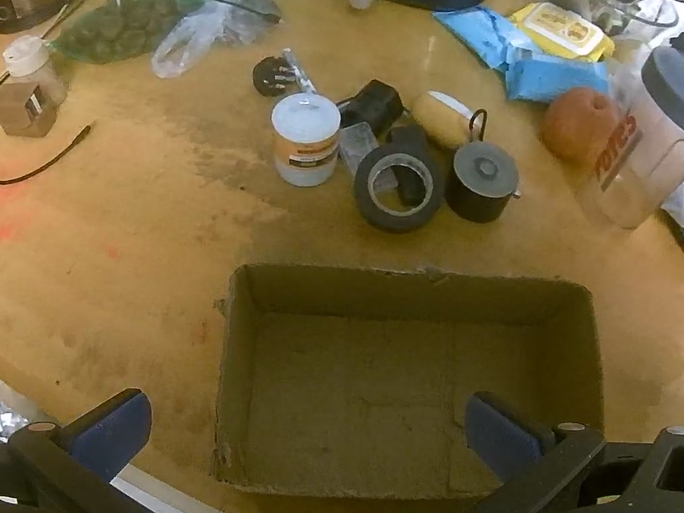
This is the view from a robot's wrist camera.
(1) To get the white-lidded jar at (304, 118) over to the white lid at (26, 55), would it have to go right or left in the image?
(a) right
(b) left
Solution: (b)
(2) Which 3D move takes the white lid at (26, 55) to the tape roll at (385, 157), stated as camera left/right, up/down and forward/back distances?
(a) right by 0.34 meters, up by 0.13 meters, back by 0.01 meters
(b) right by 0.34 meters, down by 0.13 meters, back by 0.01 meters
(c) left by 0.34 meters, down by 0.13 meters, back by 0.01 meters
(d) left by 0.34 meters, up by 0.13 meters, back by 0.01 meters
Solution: (b)
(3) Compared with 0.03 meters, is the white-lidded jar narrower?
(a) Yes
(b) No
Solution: (b)
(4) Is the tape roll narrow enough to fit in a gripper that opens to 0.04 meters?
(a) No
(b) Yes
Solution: (a)
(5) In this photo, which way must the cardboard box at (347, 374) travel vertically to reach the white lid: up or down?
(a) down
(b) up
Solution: (b)
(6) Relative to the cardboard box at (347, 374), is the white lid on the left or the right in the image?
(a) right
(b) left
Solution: (b)
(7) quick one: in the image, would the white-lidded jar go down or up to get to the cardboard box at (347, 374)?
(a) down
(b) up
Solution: (a)
